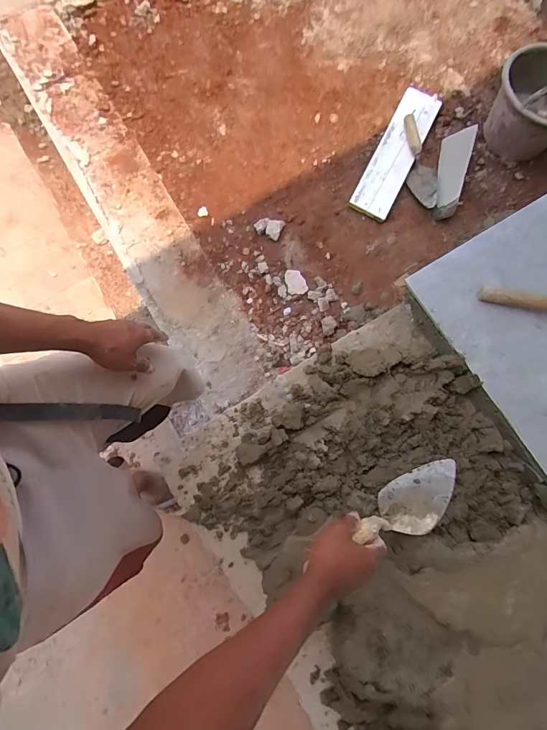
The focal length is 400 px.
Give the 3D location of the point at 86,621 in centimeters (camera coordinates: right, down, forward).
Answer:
(-56.3, 77.3, 121.2)

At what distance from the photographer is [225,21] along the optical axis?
1.390 metres

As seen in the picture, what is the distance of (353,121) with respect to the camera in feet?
4.358

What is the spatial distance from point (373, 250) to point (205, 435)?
0.815 m

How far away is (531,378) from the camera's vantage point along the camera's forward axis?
75.5 centimetres

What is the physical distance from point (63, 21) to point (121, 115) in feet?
1.432

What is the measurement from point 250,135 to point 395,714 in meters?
1.481

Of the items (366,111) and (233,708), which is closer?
(233,708)

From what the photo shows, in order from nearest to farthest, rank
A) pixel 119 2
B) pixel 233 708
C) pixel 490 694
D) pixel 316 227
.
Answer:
1. pixel 233 708
2. pixel 490 694
3. pixel 316 227
4. pixel 119 2

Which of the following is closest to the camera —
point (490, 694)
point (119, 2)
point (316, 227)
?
point (490, 694)

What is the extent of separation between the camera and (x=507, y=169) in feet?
4.194

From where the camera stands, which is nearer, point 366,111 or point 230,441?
point 230,441

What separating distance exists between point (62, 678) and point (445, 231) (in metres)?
1.737

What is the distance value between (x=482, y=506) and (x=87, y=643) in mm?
1189

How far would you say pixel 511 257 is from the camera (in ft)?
2.651

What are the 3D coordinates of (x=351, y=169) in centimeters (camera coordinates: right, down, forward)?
(24.9, -62.5, 128.6)

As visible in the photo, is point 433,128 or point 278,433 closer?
point 278,433

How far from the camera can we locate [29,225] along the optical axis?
64.67 inches

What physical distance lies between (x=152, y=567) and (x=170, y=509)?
205 millimetres

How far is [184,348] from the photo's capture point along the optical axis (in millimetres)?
1166

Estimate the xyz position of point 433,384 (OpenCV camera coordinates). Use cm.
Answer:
(30.5, 3.8, 76.5)

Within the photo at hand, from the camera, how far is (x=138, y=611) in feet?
4.064

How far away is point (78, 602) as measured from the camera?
0.653 m
